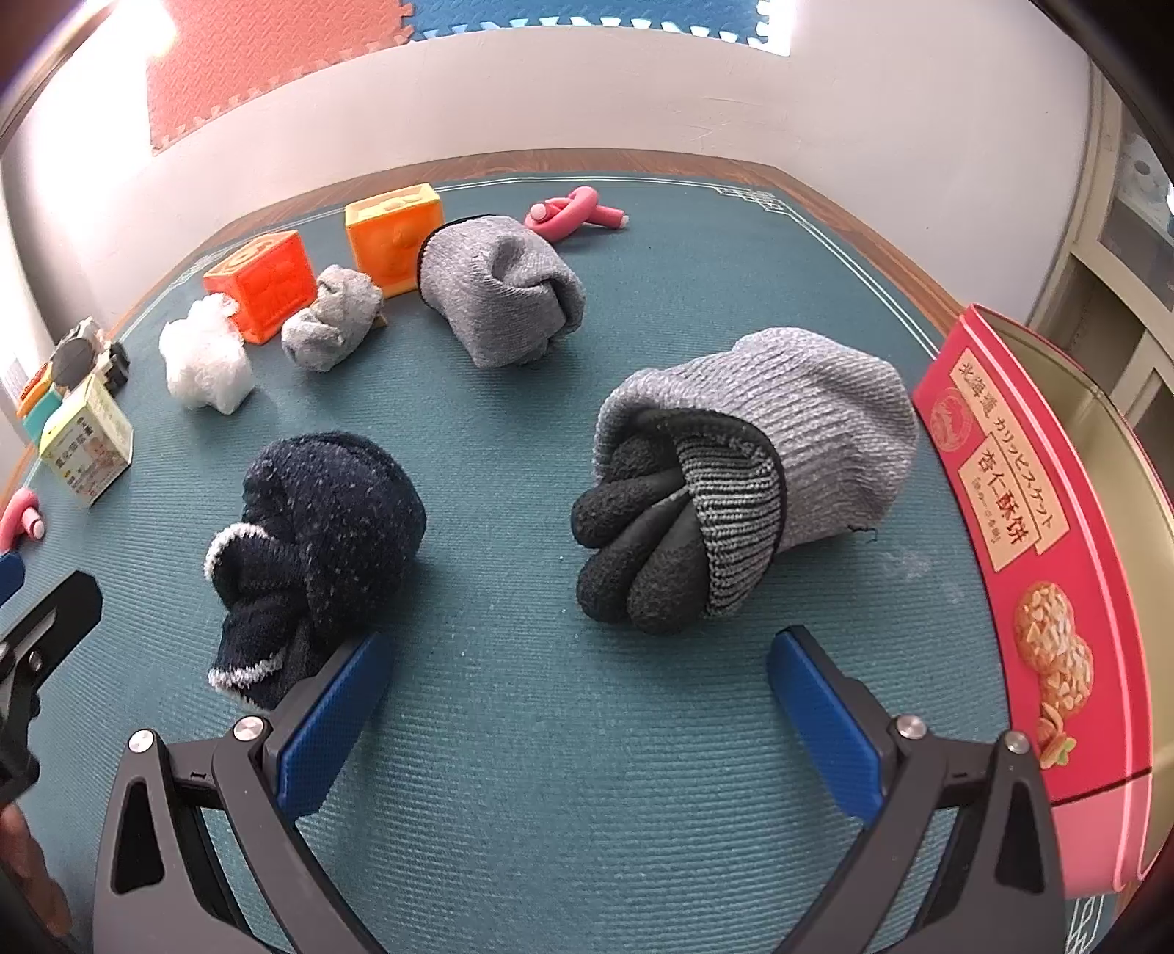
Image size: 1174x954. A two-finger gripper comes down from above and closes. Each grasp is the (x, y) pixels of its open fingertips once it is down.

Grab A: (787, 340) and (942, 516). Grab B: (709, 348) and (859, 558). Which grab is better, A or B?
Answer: B

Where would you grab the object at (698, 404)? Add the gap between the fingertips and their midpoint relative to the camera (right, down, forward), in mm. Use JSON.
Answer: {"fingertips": [[707, 345], [858, 567]], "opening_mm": 90, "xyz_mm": [56, -18, 119]}

